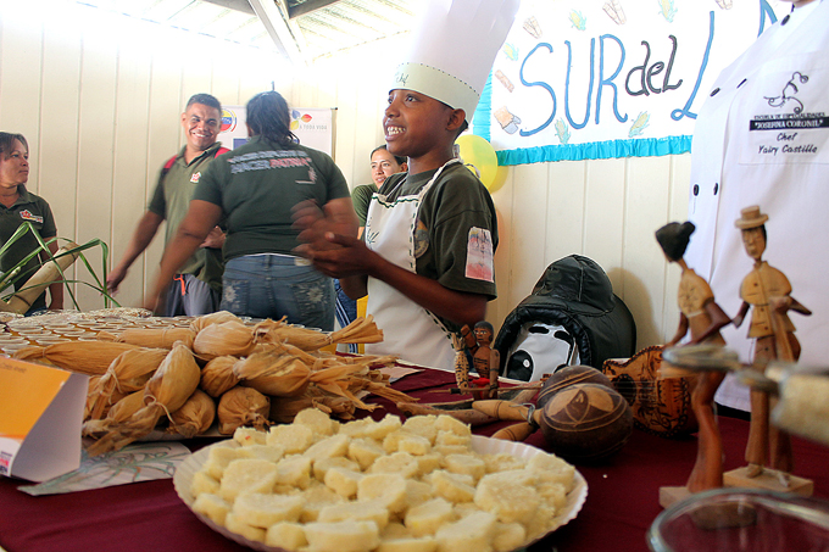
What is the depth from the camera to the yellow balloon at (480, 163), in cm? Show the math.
Opposite edges: (458, 137), (495, 177)
Actual size across the line of sight ≈ 32.4 cm
Size in the image = √((495 - 458)² + (177 - 137)²) = 54 px
Focal length ≈ 540 px
Depth = focal length × actual size / size in the image = 540 × 32.4 / 54 = 324.0 cm
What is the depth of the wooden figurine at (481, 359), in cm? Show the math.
Opposite edges: (476, 323), (493, 398)
Actual size across the line of sight ≈ 12.8 cm
Size in the image = √((493 - 476)² + (398 - 323)²) = 77 px
Depth = focal length × actual size / size in the image = 540 × 12.8 / 77 = 89.8 cm
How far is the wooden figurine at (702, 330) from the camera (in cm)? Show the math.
Opposite edges: (686, 221), (717, 488)
Actual size across the line of sight ≈ 23.0 cm
Size in the image = √((717 - 686)² + (488 - 221)²) = 269 px
Depth = focal length × actual size / size in the image = 540 × 23.0 / 269 = 46.2 cm
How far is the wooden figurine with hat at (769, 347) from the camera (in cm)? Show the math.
Opposite edges: (759, 206), (753, 477)
Actual size across the line of sight ≈ 22.6 cm
Size in the image = √((759 - 753)² + (477 - 206)²) = 271 px
Depth = focal length × actual size / size in the image = 540 × 22.6 / 271 = 45.0 cm
